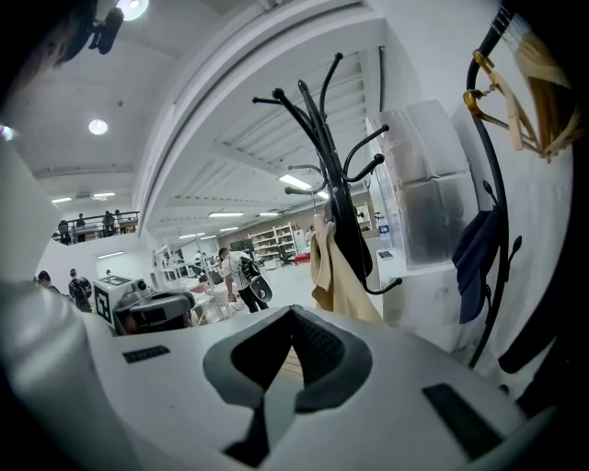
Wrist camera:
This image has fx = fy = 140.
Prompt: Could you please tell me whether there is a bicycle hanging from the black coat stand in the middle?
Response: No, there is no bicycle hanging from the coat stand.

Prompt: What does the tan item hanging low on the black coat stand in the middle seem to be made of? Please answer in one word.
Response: Fabric

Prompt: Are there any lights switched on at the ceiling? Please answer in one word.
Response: Yes

Prompt: What's the camera's distance to the rack @ <327, 148>?
Response: 0.33 m.

